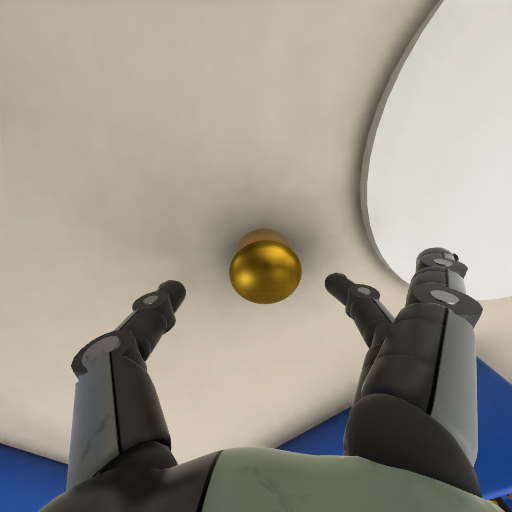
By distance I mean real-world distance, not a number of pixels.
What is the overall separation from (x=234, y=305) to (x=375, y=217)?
0.513 ft

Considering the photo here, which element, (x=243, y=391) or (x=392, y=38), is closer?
(x=392, y=38)

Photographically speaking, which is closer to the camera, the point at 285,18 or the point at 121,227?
the point at 285,18

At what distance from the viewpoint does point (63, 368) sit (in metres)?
0.241

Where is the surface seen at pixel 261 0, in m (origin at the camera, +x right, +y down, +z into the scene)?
(0.003, -0.156, 0.113)

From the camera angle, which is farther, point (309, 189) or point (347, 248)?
point (347, 248)

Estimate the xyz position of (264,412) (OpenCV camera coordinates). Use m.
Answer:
(0.013, 0.237, 0.279)

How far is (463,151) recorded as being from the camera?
0.130m

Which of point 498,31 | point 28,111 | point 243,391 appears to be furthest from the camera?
point 243,391

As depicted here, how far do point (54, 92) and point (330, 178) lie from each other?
210 millimetres

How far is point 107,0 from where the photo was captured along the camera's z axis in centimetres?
11.3

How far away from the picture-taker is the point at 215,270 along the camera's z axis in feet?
0.607

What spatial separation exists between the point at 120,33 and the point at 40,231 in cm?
17.1

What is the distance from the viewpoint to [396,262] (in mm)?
165

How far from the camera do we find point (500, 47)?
4.29 inches

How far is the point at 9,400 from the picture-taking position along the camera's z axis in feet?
0.880

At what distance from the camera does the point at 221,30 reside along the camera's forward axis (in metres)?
0.118

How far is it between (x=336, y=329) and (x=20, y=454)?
0.567 meters

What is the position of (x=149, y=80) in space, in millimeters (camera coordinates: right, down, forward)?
(-73, -121, 127)

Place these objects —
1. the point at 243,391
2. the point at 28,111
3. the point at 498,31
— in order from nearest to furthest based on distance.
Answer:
the point at 498,31 < the point at 28,111 < the point at 243,391

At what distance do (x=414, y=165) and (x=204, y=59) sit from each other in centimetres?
16.3

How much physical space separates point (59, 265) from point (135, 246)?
83 millimetres

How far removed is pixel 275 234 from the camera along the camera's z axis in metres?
0.156
